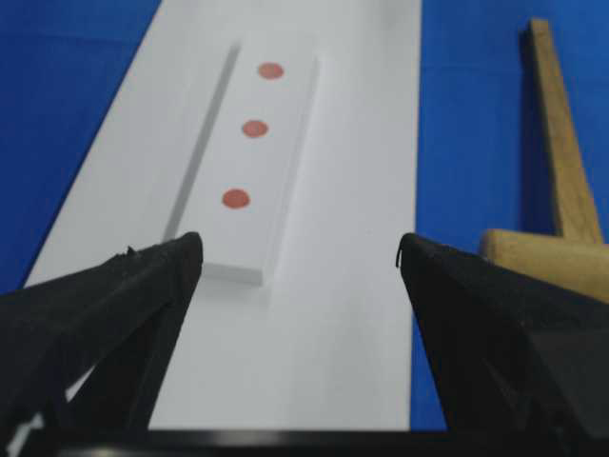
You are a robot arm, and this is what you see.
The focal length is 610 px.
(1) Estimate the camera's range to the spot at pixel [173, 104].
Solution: Around 17.8 inches.
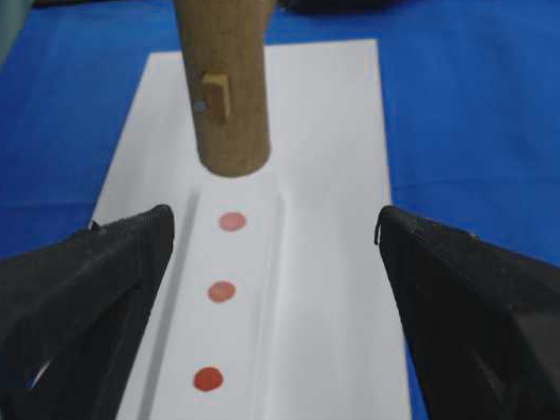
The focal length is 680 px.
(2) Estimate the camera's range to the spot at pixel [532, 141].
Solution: Around 20.1 inches.
